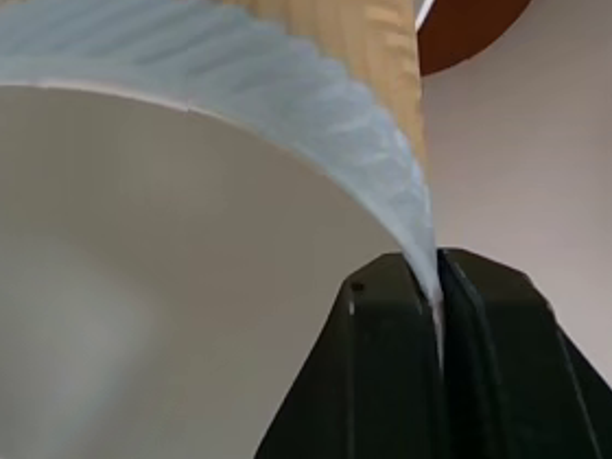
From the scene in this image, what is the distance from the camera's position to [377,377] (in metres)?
0.070

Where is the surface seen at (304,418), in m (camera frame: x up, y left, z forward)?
(-0.015, 0.000, 0.069)

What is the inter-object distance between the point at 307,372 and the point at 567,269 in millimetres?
230

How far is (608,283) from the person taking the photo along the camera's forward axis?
284 mm

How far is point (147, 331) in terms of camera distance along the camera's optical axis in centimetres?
13.0

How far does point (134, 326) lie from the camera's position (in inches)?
5.08

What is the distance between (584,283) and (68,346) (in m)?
0.208

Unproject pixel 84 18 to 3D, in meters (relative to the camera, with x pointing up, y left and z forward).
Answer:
(0.020, 0.021, 0.082)

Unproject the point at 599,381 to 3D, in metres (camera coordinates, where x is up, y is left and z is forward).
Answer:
(-0.013, -0.024, 0.070)

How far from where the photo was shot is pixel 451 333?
0.259 feet

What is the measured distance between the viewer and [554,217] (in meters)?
0.282

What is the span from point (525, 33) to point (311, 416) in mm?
218

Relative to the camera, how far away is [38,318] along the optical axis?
119 mm

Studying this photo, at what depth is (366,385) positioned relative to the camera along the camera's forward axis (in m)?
0.069

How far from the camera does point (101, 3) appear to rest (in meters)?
0.083

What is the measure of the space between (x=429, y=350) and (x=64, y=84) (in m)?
0.040
